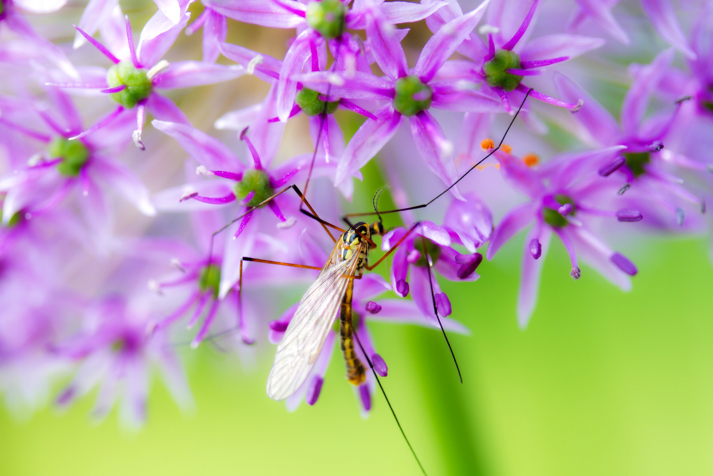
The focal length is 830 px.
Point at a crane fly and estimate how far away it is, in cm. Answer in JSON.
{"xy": [325, 314], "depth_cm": 7.0}
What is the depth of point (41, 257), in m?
0.083
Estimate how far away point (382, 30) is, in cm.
6.1
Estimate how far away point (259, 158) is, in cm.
7.0
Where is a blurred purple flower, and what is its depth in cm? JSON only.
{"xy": [145, 73], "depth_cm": 6.8}
